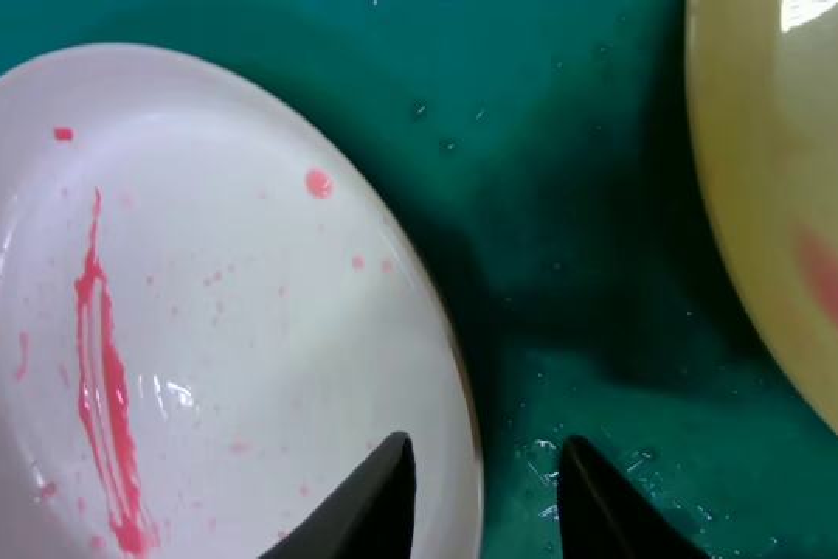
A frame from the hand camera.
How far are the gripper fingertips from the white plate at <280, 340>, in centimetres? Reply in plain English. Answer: Distance from the claw tips to the white plate at <280, 340> is estimated at 7cm.
